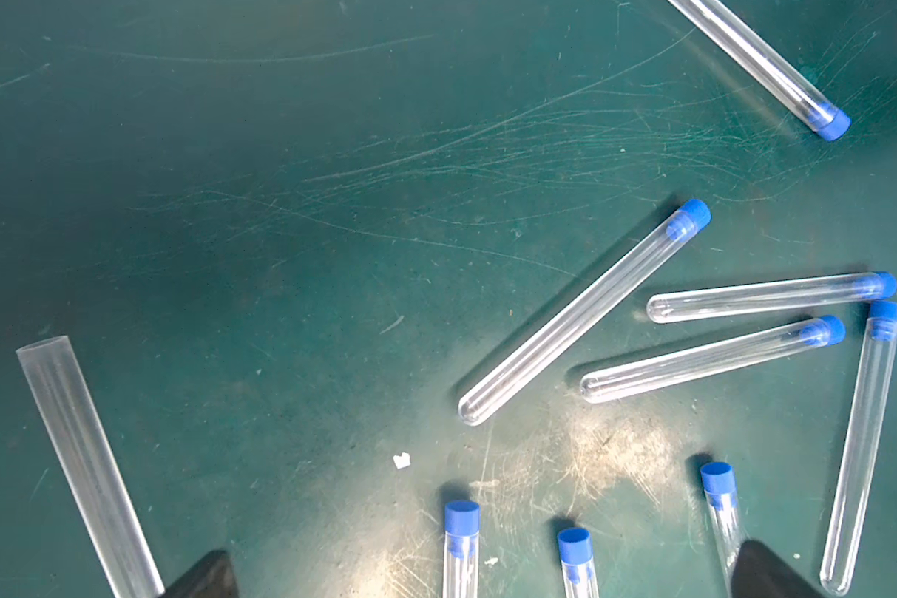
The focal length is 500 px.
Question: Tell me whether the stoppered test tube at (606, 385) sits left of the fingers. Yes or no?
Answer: no

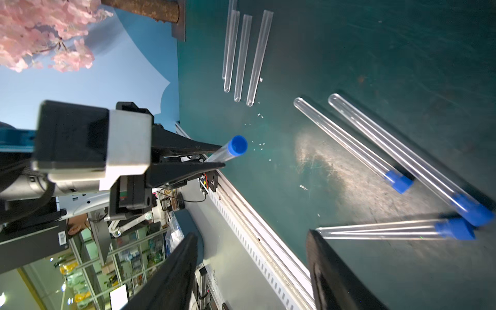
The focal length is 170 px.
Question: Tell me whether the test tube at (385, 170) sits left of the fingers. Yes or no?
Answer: no

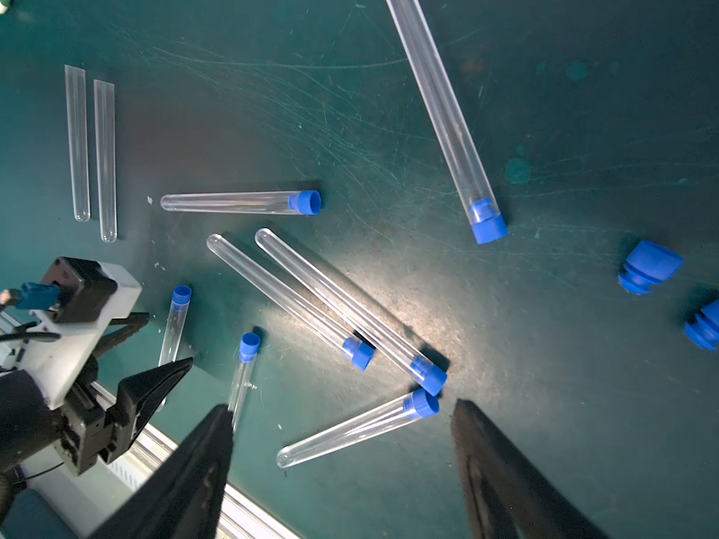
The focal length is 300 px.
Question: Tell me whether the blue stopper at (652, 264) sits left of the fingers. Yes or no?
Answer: no

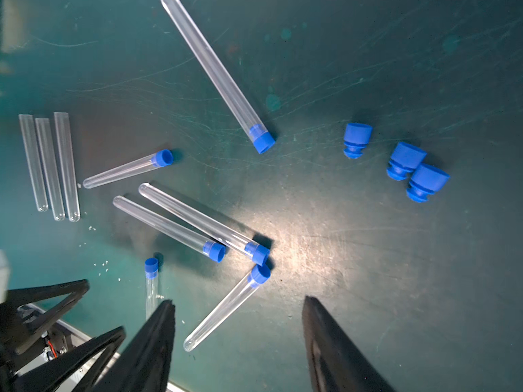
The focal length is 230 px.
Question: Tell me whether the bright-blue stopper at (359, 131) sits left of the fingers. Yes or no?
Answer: no

